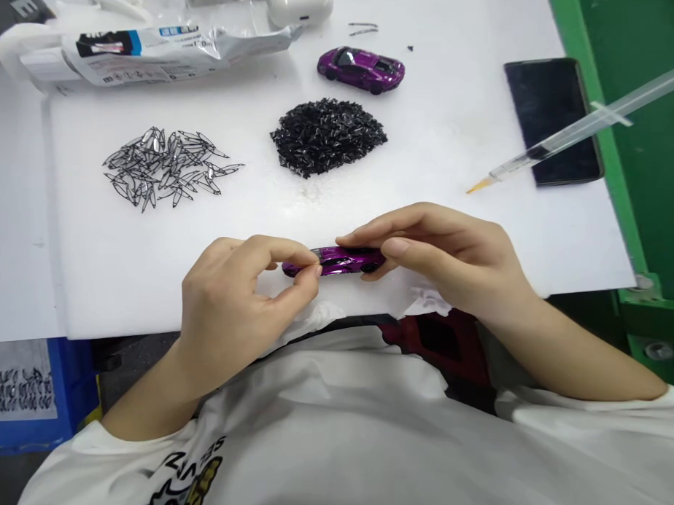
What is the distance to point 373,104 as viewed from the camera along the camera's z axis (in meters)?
0.218

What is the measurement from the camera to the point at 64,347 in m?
0.249

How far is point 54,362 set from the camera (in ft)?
0.775

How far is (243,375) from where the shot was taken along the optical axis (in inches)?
9.77

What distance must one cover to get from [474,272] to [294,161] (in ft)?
0.547

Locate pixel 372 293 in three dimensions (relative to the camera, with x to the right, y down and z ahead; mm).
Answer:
(26, 45, 200)

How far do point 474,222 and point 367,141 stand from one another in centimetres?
13.0

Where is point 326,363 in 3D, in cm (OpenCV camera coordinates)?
(-1.4, 17.6, 27.7)

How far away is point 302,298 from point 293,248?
0.042 m

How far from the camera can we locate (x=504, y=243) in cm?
13.9

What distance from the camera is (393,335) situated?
1.214ft

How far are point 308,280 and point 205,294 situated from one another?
0.061 meters

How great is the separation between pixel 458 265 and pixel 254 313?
107mm

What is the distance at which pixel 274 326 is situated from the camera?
12.6 cm

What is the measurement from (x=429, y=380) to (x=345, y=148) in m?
0.354

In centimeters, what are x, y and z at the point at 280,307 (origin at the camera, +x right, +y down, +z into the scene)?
(-3.3, 4.2, 12.7)

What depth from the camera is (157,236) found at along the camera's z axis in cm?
16.5

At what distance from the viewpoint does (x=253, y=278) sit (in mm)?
108
